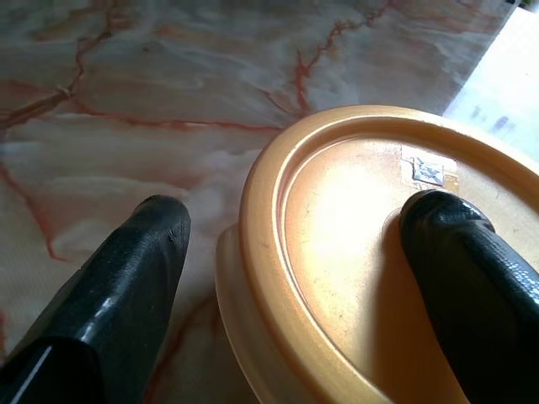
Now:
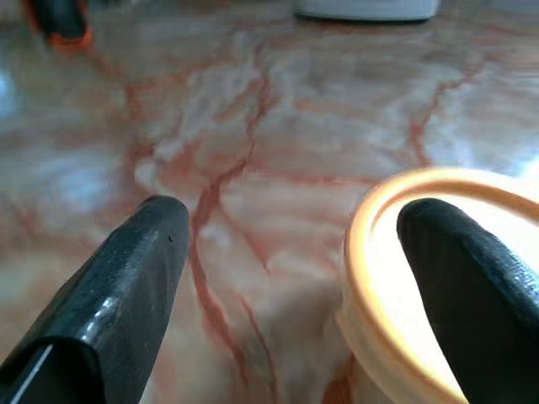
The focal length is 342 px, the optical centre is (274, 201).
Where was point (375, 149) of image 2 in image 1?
[248, 89]
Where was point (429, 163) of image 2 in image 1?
[310, 108]
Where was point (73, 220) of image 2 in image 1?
out of view
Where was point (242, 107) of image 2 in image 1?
[79, 25]
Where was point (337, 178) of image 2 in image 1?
[190, 122]
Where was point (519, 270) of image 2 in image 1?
on the gripper
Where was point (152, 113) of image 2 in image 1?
out of view
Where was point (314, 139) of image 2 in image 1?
[171, 72]
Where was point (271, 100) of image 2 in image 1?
[123, 21]
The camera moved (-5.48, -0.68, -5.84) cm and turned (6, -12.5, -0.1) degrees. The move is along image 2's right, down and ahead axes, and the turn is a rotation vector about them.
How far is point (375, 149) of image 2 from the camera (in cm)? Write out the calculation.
In image 1: (248, 89)
Lens distortion: small
Corrected for the turn = (248, 89) rotated by (-6, 12.5, 0.1) degrees = (323, 127)
Shift in x = 323 − 375 = -52 px
Pixels from centre = 323 − 274 = 49 px
Depth = (focal length × move right − pixels from centre × move ahead) ÷ shift = (342 × (-5.48) − 49 × (-5.84)) ÷ (-52) = (-1874.16 − (-286.16)) ÷ (-52) = -1588 ÷ (-52) = 30.5 cm
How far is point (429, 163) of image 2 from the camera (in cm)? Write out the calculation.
In image 1: (310, 108)
Lens distortion: small
Corrected for the turn = (310, 108) rotated by (-6, 12.5, 0.1) degrees = (387, 142)
Shift in x = 387 − 429 = -42 px
Pixels from centre = 387 − 274 = 113 px
Depth = (focal length × move right − pixels from centre × move ahead) ÷ shift = (342 × (-5.48) − 113 × (-5.84)) ÷ (-42) = (-1874.16 − (-659.92)) ÷ (-42) = -1214.24 ÷ (-42) = 28.9 cm
